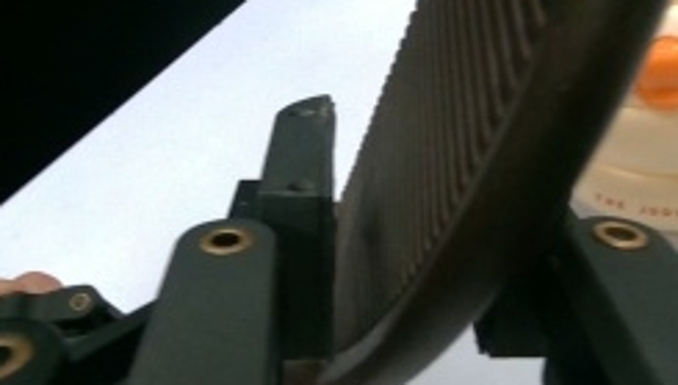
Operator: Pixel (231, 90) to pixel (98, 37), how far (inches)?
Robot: about 28.1 in
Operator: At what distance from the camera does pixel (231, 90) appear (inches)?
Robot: about 17.4 in
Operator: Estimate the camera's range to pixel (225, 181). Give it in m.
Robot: about 0.368 m
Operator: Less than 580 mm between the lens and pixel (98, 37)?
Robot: no
